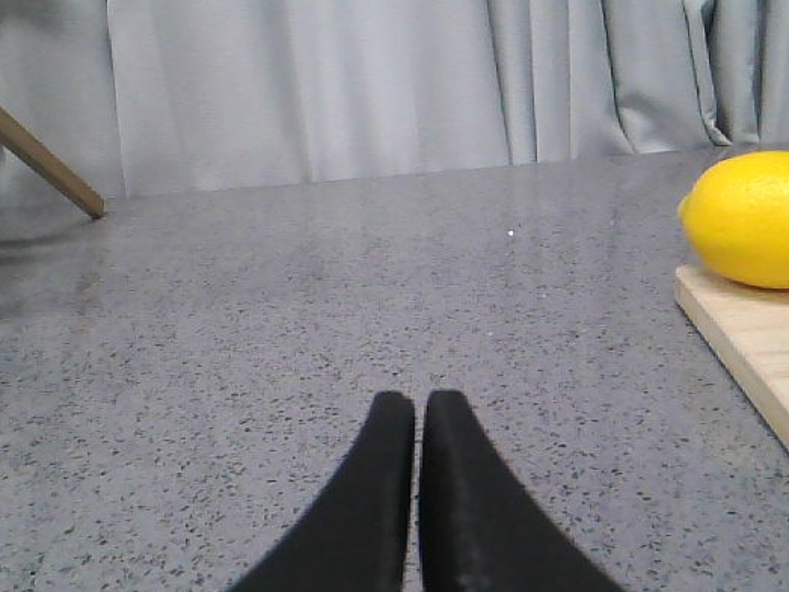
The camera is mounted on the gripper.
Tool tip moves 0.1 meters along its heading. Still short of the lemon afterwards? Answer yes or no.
yes

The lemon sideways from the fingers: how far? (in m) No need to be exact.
right 0.16 meters

